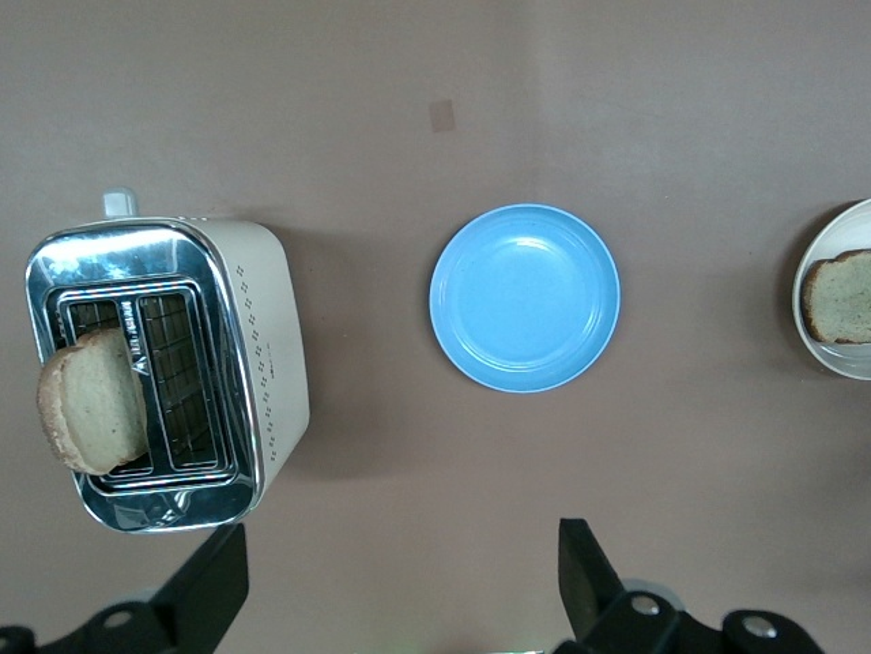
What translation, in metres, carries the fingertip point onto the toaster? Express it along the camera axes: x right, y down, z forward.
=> -0.169, -0.094, 0.221
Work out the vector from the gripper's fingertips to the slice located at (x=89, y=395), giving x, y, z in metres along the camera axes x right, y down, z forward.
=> -0.242, -0.017, 0.212
